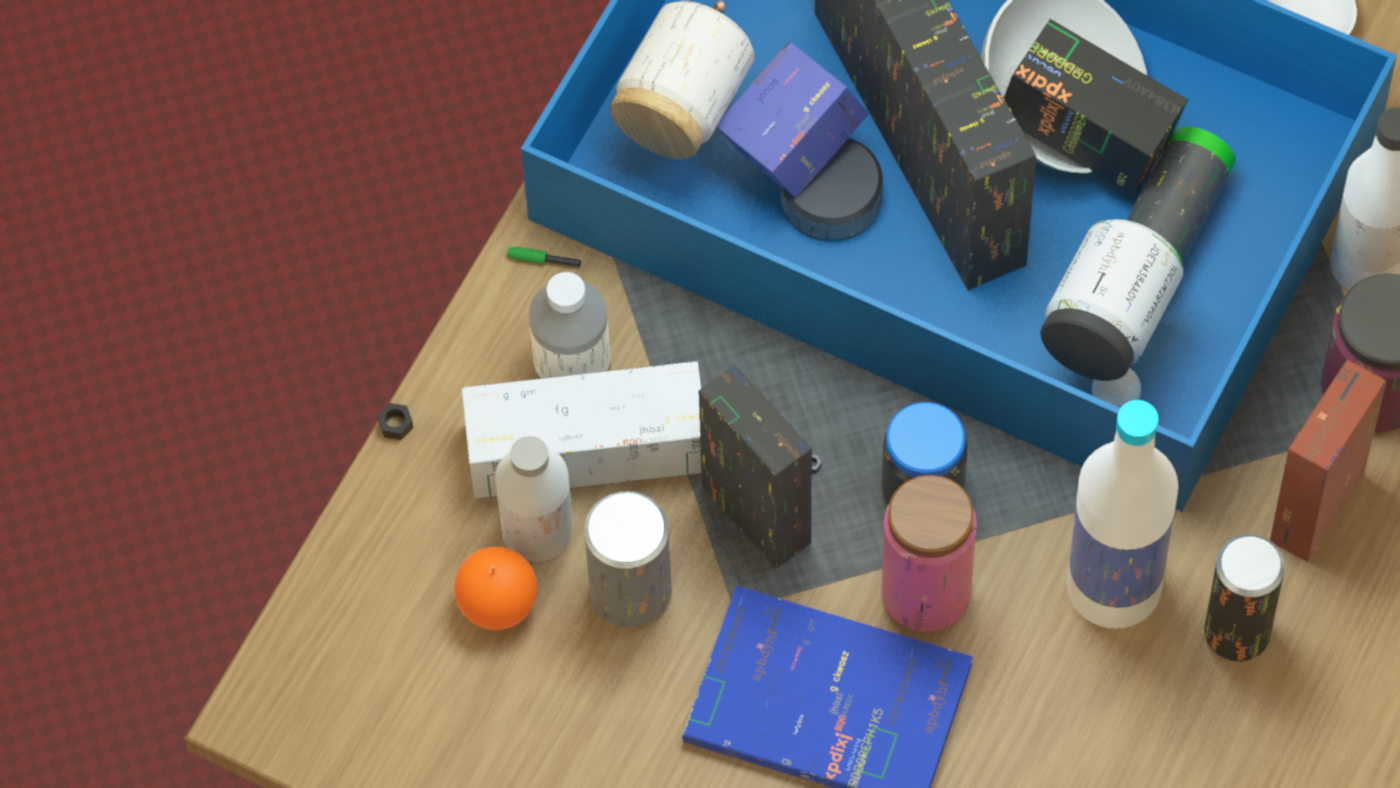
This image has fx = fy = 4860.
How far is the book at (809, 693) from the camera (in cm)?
384.9
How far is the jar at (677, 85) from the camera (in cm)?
400.8
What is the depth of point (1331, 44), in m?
4.004
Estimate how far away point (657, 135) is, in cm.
397.7
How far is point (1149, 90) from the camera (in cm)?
398.2
